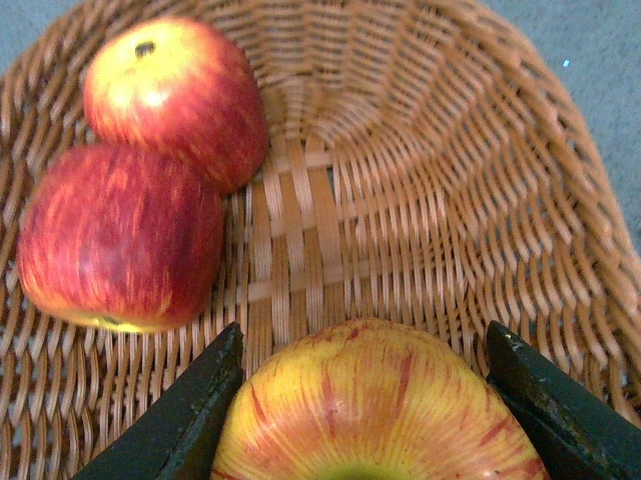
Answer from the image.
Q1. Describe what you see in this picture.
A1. A wicker basket on a grey surface is seen from above, with two red and yellow apples inside it on the left and another between dark gripper fingers at the bottom.

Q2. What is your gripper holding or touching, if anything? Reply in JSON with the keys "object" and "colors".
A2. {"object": "apple", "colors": ["yellow", "red"]}

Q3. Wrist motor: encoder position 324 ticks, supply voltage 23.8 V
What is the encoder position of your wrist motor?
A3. 324 ticks

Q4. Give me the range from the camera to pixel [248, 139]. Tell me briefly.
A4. Its depth is about 0.169 m.

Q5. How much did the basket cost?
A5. I can't tell from the photo.

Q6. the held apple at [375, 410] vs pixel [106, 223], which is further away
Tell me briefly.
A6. Pixel [106, 223] is further away.

